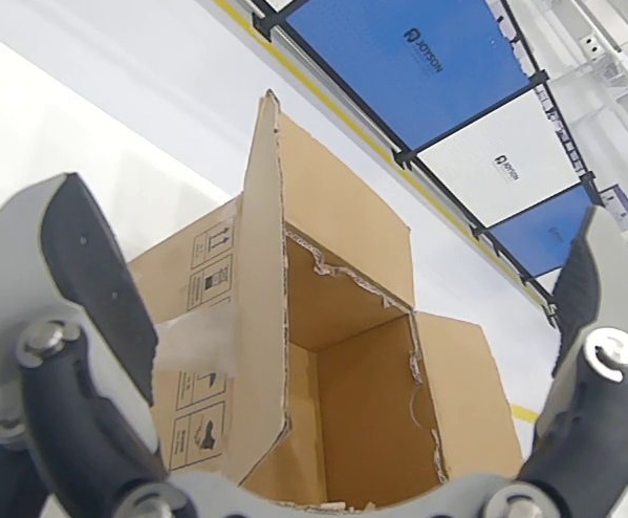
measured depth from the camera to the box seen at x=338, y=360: 26 inches
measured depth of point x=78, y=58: 56 inches
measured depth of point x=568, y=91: 245 inches
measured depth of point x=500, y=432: 24 inches
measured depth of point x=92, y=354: 3 inches
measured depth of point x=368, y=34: 101 inches
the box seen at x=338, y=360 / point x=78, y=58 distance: 50 inches
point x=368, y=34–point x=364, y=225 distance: 91 inches
